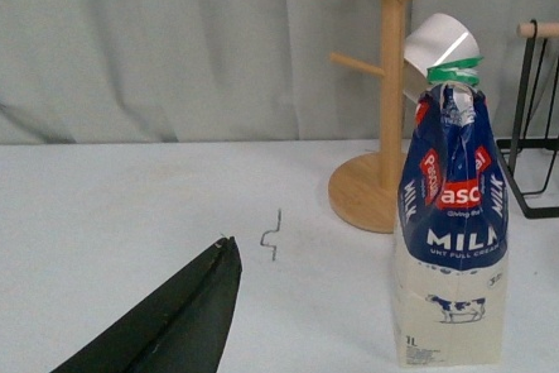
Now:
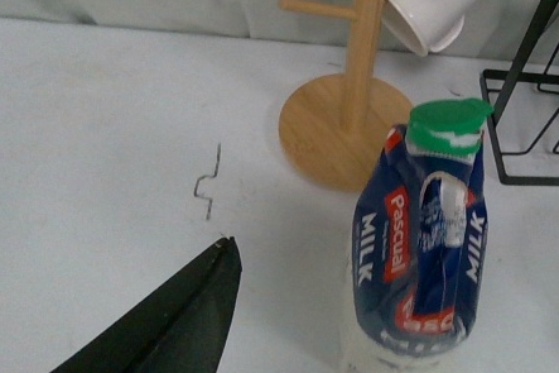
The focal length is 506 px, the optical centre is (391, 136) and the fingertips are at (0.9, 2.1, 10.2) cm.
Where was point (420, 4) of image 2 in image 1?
[432, 64]
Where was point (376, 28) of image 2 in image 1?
[400, 84]
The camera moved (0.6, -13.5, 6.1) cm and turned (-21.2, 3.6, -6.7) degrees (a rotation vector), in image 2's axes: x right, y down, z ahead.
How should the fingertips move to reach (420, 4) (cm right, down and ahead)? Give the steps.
Same point in image 1: (432, 64)
Lens distortion: small
With the camera's turn undone = (432, 64) rotated by (21.2, -3.6, 6.7) degrees = (424, -142)
Shift in y = -142 - 4 = -146 px
Pixels from centre = -142 - 136 = -278 px
Depth = (focal length * move down - pixels from centre * move ahead) / shift = (506 * (-13.5) - (-278) * 6.1) / (-146) = (-6831 - (-1695.8)) / (-146) = -5135.2 / (-146) = 35.2 cm
Right of the camera = (x - centre x) * depth / focal length = (420 - 391) * 35.2 / 506 = 2.0 cm
Down from the camera = (y - centre y) * depth / focal length = (4 - 136) * 35.2 / 506 = -9.2 cm
Offset = (right, down, depth) - fingertips = (2.0, -9.2, 35.2) - (0.9, 2.1, 10.2) = (1.1, -11.3, 25.0) cm
Is that point where the fingertips would close? no
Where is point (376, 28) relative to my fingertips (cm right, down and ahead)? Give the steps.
Same point in image 1: (400, 84)
Lens distortion: small
With the camera's turn undone = (400, 84) rotated by (21.2, -3.6, 6.7) degrees = (386, -123)
Shift in y = -123 - 28 = -151 px
Pixels from centre = -123 - 136 = -259 px
Depth = (focal length * move down - pixels from centre * move ahead) / shift = (506 * (-13.5) - (-259) * 6.1) / (-151) = (-6831 - (-1579.9)) / (-151) = -5251.1 / (-151) = 34.8 cm
Right of the camera = (x - centre x) * depth / focal length = (376 - 391) * 34.8 / 506 = -1.0 cm
Down from the camera = (y - centre y) * depth / focal length = (28 - 136) * 34.8 / 506 = -7.4 cm
Offset = (right, down, depth) - fingertips = (-1.0, -7.4, 34.8) - (0.9, 2.1, 10.2) = (-1.9, -9.5, 24.6) cm
Is that point where the fingertips would close? no
